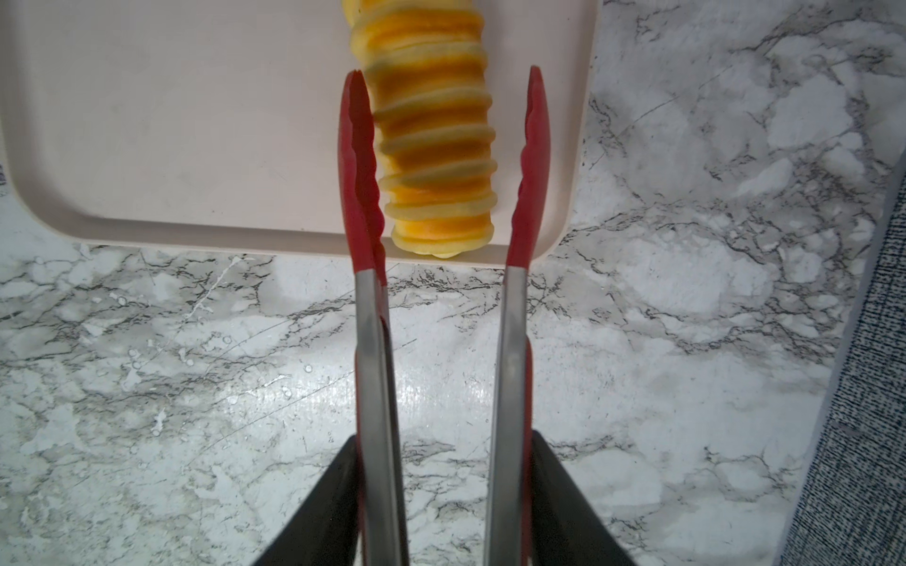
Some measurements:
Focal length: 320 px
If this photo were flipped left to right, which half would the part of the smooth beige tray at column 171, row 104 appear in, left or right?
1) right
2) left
1
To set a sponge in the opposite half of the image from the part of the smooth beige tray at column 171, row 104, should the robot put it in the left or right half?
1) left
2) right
2
